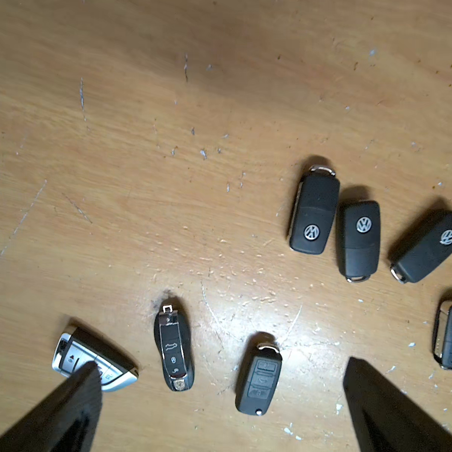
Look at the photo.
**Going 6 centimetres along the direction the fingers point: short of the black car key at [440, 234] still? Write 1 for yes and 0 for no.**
1

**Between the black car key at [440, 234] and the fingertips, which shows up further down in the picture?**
The fingertips.

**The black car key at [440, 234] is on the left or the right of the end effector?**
Right.

